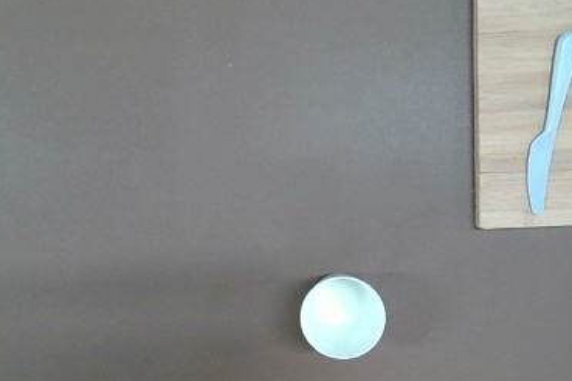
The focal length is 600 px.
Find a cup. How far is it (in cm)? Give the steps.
Position in the image: (344, 315)
Endpoints: (301, 316), (385, 316)
Apparent size = 385 - 301 = 84 px
Real size ≈ 8.2 cm
Depth = focal length × real size / apparent size = 600 × 8.2 / 84 = 58.6 cm
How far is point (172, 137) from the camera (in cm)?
59.7
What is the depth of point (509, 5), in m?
0.569
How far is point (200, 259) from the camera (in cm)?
61.6
